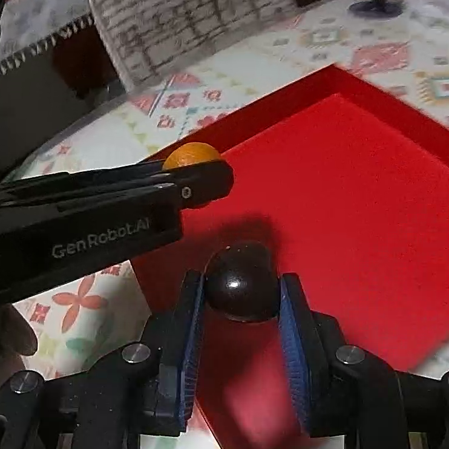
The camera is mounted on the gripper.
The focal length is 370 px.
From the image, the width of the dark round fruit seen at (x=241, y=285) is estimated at 2.5 cm.
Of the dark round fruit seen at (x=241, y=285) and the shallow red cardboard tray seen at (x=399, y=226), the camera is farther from the shallow red cardboard tray.
